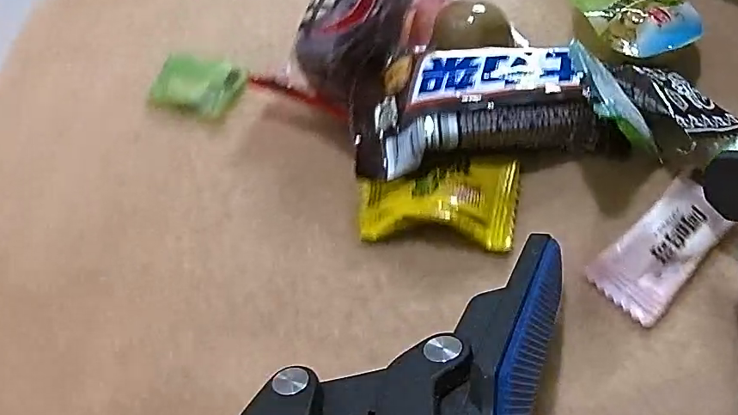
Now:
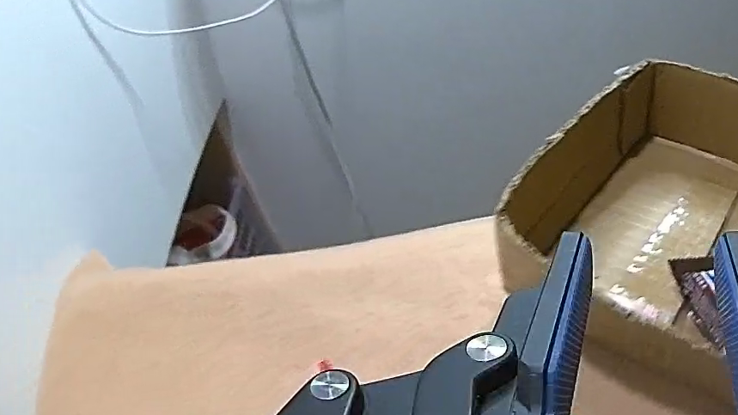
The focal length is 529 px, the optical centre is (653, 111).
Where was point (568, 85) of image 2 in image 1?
out of view
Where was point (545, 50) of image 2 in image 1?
out of view
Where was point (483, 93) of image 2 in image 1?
out of view
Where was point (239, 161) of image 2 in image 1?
out of view
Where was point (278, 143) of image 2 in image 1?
out of view
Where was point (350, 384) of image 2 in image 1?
on the gripper
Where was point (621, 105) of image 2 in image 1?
out of view
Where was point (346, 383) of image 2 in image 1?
on the gripper
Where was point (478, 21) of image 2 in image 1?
out of view
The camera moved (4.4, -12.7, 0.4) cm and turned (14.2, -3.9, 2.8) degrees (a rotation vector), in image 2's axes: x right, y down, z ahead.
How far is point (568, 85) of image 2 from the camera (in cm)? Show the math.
Match in image 1: out of view, so can't triangulate
Estimated depth ≈ 72.8 cm
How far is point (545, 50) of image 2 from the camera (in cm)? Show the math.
Match in image 1: out of view, so can't triangulate
Estimated depth ≈ 68.3 cm
